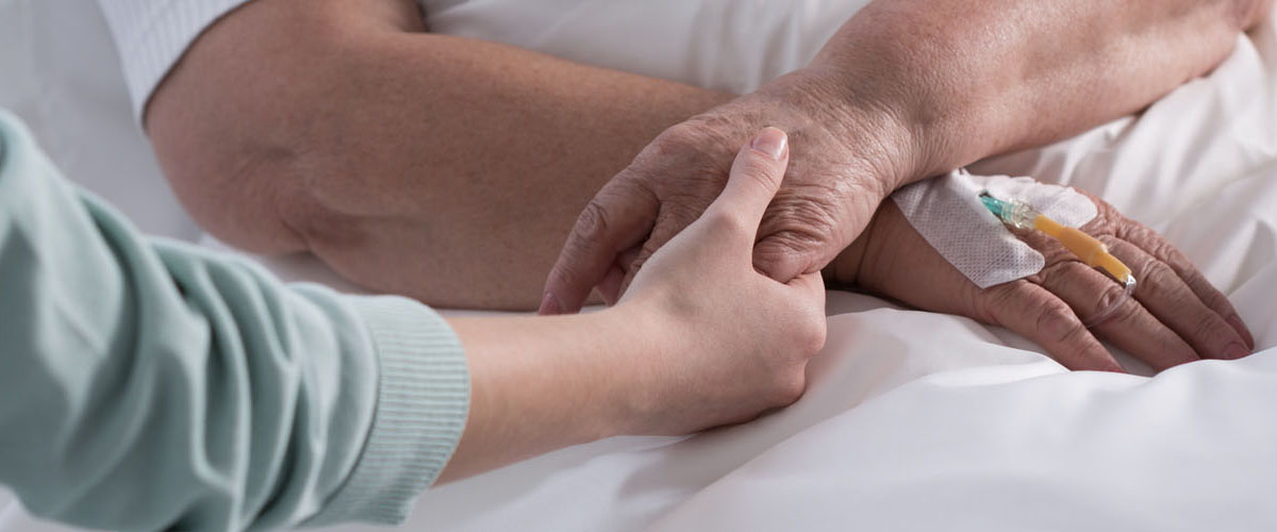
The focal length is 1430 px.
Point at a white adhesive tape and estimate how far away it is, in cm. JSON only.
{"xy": [981, 229], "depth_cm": 58.6}
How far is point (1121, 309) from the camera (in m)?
0.57
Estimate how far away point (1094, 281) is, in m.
0.57
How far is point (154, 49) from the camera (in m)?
0.73
